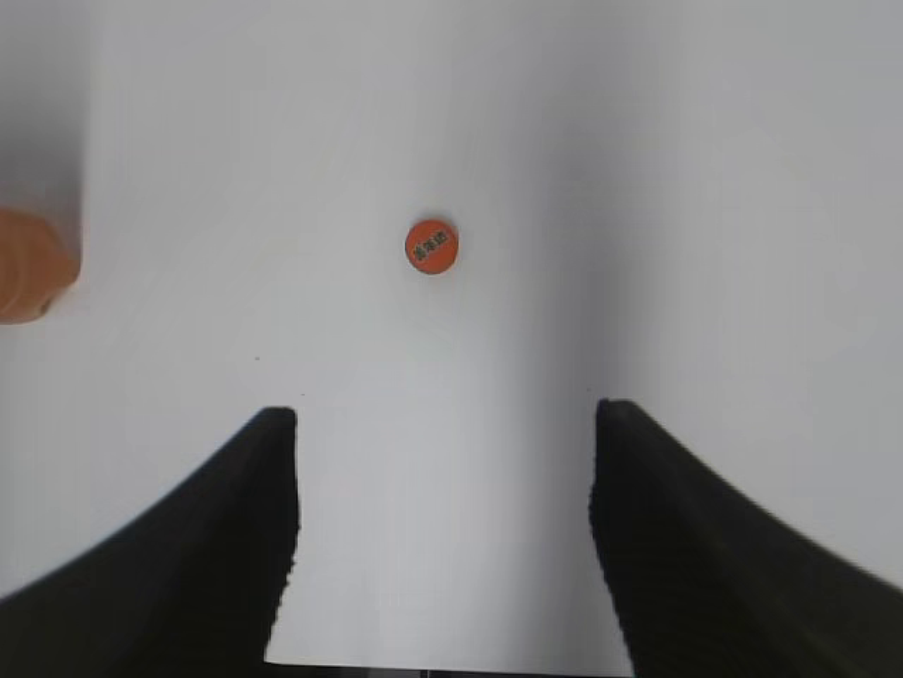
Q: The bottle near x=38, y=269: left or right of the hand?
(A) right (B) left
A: B
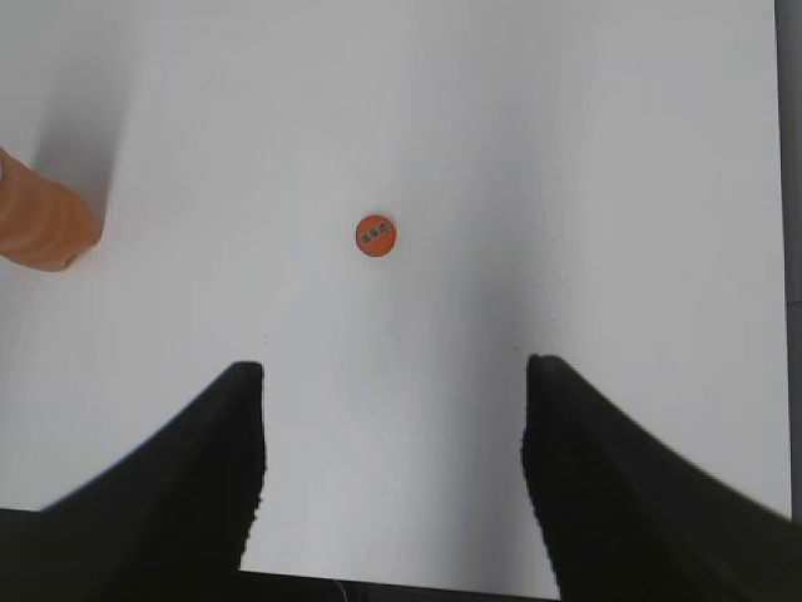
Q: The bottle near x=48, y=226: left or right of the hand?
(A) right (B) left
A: B
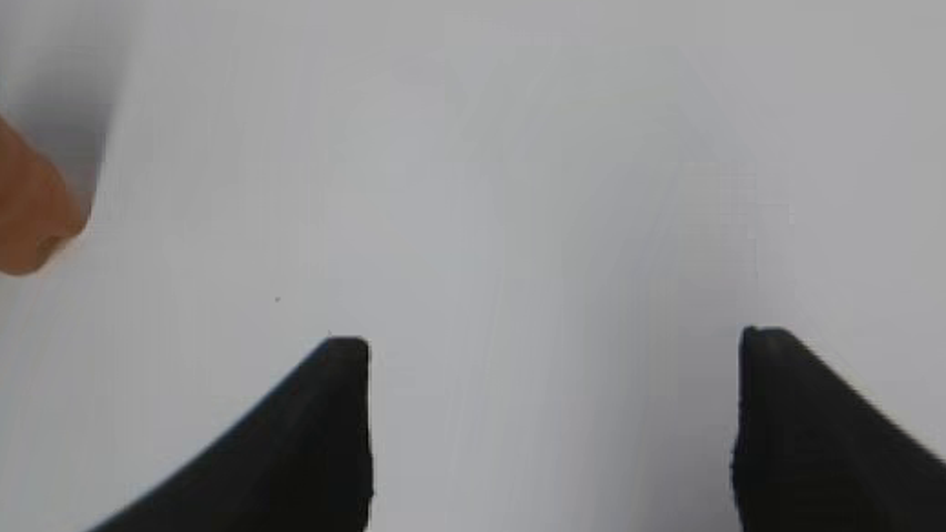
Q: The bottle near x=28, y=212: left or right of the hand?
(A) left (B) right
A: A
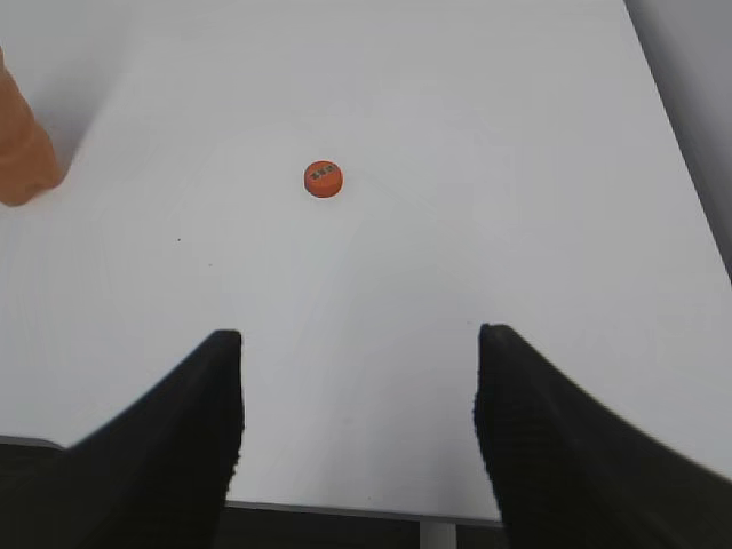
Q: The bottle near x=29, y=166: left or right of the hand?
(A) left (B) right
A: A
